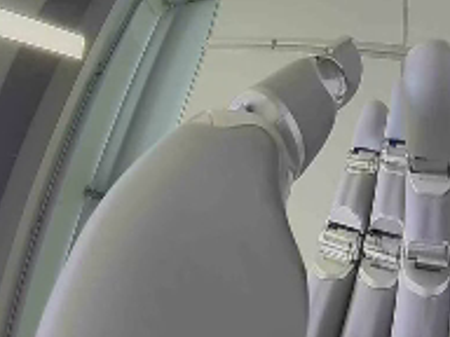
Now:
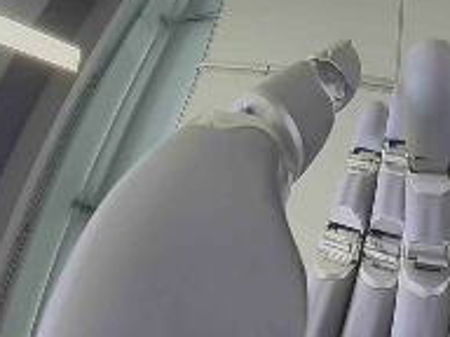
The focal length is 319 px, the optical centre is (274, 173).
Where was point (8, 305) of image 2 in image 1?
[24, 297]
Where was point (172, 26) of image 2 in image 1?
[175, 8]
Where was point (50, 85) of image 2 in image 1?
[57, 74]
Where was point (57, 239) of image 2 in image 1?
[70, 228]
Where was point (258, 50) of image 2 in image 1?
[264, 24]
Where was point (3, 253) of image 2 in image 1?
[17, 246]
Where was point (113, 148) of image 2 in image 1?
[122, 134]
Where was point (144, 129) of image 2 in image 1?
[152, 112]
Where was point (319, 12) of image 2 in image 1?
out of view
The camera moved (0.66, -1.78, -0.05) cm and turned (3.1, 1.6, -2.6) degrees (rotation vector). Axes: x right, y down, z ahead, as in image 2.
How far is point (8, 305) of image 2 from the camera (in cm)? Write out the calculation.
In image 1: (24, 297)
Lens distortion: too large to triangulate
Estimated depth ~ 120.2 cm
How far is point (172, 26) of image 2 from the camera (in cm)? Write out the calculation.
In image 1: (175, 8)
Lens distortion: too large to triangulate
Estimated depth ~ 213.4 cm
